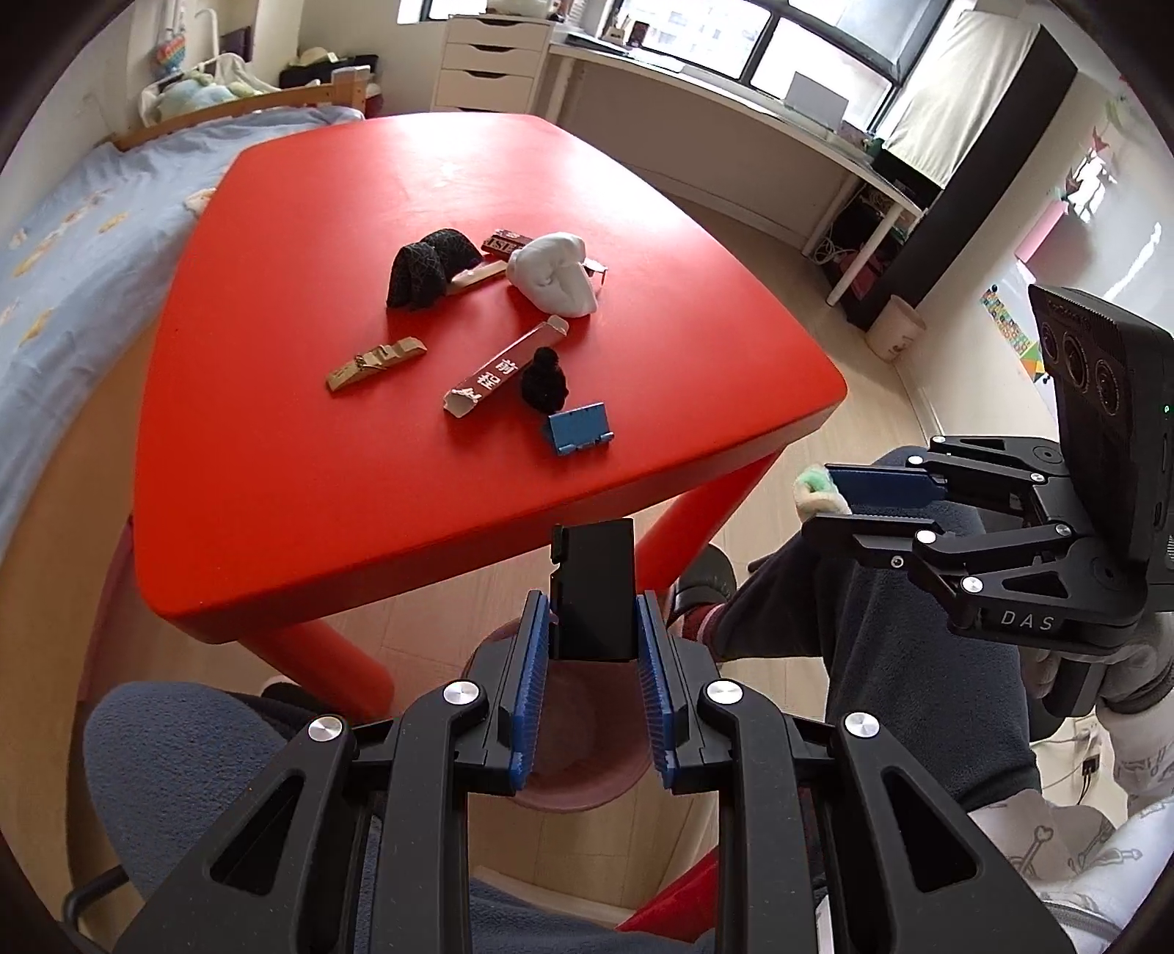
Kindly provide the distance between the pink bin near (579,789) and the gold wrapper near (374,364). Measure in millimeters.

446mm.

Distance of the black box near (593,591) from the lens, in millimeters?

124mm.

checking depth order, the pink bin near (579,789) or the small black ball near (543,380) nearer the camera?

The small black ball.

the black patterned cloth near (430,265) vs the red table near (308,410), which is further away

The black patterned cloth.

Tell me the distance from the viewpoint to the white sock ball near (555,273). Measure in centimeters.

26.1cm.

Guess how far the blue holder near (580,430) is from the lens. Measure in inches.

8.8in.

